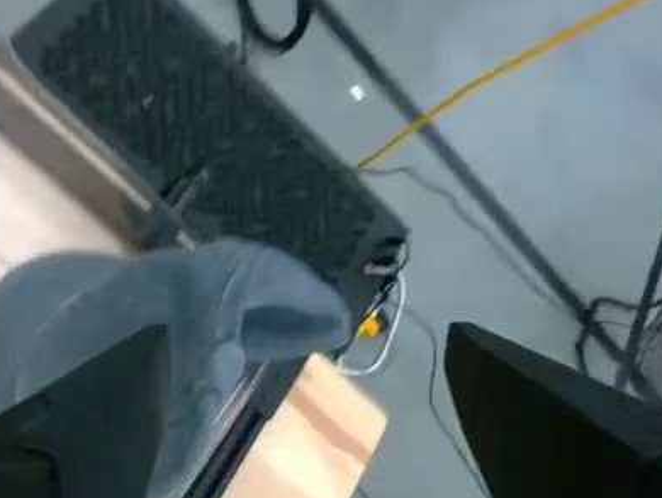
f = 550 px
Does the TCP fall short of the cloth at (246, 308) after 20 cm along its heading?
Answer: No.
Tell me whether the cloth at (246, 308) is left or right of the end effector.
Answer: left
